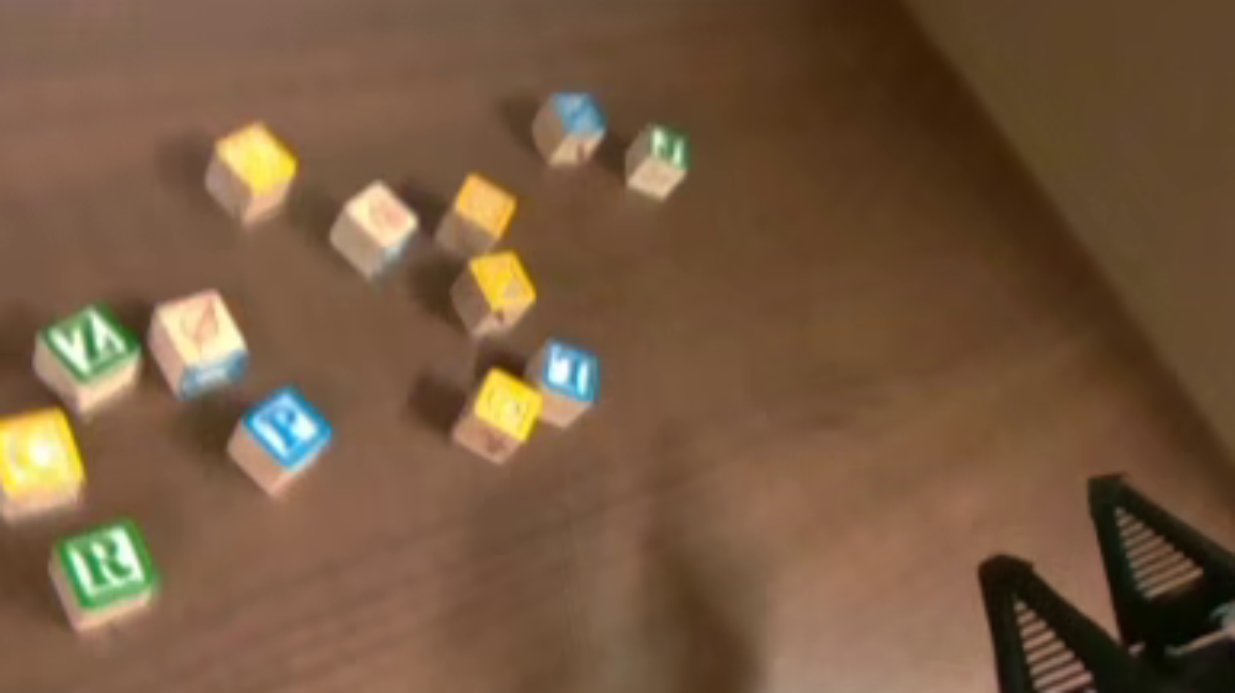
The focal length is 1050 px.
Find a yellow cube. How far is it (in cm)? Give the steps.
Pixel: (30, 444)
Edge pixels: (21, 416), (44, 507)
Apparent size = sqrt((44 - 21)^2 + (507 - 416)^2) = 94 px
Actual size ≈ 3.8 cm
Depth = focal length * actual size / apparent size = 1050 * 3.8 / 94 = 42.4 cm
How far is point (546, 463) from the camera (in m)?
0.57
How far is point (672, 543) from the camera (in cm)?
58.5
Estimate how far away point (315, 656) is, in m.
0.46
